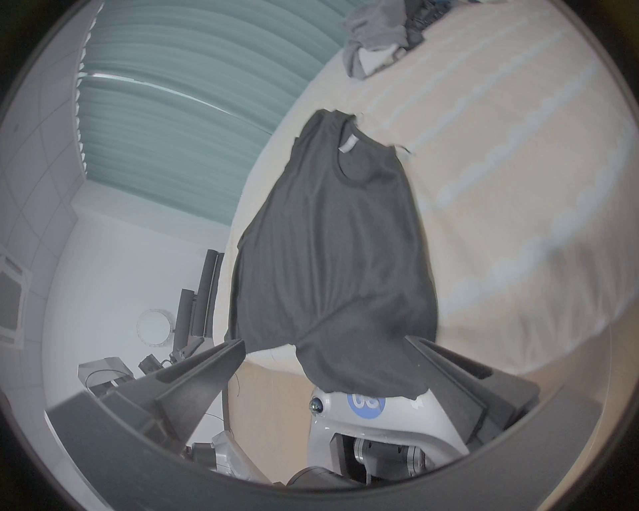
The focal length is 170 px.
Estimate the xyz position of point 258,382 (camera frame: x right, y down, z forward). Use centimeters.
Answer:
(-49.8, 104.7, 118.7)

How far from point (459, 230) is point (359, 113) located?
0.910 ft

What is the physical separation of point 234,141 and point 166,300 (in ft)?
6.93

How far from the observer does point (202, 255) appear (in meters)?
2.19

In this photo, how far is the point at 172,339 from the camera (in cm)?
167.4

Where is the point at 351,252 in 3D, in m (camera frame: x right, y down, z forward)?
(0.035, -0.004, 0.180)

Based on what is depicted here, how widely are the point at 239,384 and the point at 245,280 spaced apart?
1.80 metres

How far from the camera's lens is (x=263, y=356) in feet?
1.00

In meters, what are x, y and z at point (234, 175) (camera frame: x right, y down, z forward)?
(-1.019, -0.957, 1.833)

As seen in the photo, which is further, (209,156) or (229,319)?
(209,156)

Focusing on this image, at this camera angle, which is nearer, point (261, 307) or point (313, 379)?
point (313, 379)

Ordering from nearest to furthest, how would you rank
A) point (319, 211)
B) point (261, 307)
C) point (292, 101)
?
point (319, 211)
point (261, 307)
point (292, 101)

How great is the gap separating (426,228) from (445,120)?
0.419 ft

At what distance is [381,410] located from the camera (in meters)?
0.24

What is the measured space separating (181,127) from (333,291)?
213.0 cm

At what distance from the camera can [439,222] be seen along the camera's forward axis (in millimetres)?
118

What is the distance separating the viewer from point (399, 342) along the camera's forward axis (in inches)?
4.56

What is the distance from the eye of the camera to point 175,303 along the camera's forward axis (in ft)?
5.96

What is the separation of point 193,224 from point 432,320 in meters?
2.89

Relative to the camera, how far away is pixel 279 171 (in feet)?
1.75

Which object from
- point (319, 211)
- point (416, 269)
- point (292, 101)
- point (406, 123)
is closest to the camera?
point (416, 269)

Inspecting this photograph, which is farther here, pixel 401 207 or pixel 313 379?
pixel 313 379

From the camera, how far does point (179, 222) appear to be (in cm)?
205.1
